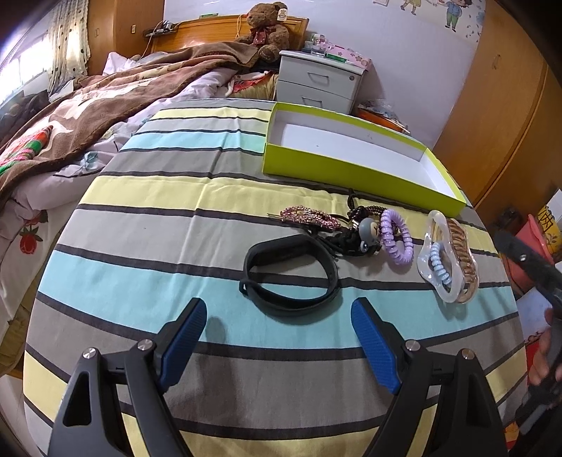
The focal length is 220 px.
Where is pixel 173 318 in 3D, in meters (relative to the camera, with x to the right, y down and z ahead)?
(-0.065, 0.048, 0.118)

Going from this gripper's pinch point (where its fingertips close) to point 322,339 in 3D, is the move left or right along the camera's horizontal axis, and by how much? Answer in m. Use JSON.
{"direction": "right", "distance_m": 0.029}

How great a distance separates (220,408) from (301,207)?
0.528ft

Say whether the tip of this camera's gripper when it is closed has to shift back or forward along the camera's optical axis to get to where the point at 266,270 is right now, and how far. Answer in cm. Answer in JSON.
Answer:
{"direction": "forward", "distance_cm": 1.9}

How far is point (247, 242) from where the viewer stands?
0.526 ft

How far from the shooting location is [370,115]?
1001 millimetres

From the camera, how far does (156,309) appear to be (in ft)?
0.39

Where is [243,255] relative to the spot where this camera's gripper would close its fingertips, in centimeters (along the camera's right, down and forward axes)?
(-2.4, -2.5, 2.2)

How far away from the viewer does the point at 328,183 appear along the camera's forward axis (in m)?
0.21

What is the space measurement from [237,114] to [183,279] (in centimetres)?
28.1

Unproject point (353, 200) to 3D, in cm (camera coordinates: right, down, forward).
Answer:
(7.8, -4.3, 20.9)

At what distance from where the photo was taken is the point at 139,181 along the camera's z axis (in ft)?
0.60

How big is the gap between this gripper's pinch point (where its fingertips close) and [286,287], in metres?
0.02

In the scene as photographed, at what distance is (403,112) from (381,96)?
17.7cm

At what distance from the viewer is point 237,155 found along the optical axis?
0.732 ft

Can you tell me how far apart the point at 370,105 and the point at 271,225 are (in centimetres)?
135.0

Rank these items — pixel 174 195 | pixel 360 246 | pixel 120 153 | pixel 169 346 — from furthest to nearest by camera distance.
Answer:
pixel 120 153, pixel 174 195, pixel 360 246, pixel 169 346

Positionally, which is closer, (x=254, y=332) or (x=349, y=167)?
(x=254, y=332)

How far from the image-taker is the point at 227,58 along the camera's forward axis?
27.45 inches

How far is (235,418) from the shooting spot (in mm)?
89

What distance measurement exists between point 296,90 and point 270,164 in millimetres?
945

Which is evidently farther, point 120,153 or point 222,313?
point 120,153

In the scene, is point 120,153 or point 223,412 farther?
point 120,153

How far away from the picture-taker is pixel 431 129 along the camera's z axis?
1.02 metres

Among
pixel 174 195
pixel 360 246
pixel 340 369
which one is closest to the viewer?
pixel 340 369

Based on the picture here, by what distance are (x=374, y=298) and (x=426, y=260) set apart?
0.07m

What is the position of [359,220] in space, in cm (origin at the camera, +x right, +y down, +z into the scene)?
(7.3, -1.9, 18.2)
